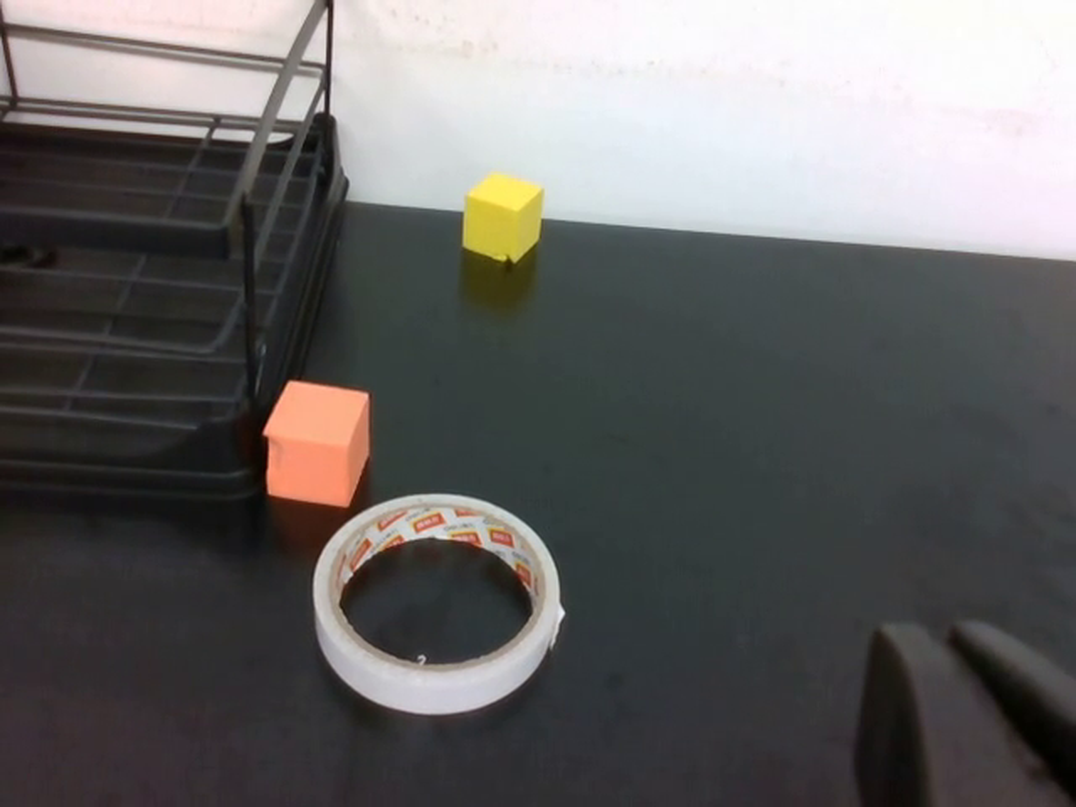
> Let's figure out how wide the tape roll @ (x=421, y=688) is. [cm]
That'd be about 9.5 cm.
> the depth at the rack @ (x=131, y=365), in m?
Approximately 0.496 m.
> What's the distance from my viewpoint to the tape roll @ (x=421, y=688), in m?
It's roughly 0.373 m from the lens.
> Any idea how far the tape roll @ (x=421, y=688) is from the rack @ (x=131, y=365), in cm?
Roughly 23.3 cm.
